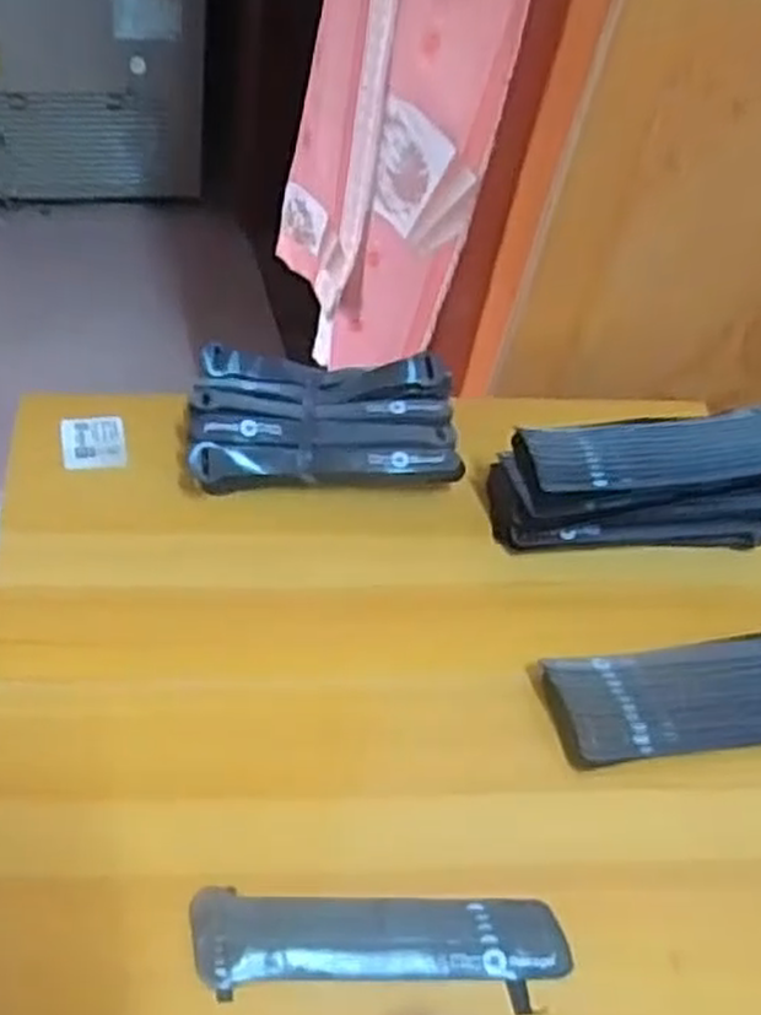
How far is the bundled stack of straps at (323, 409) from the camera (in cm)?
70.8
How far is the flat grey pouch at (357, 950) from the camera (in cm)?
49.1
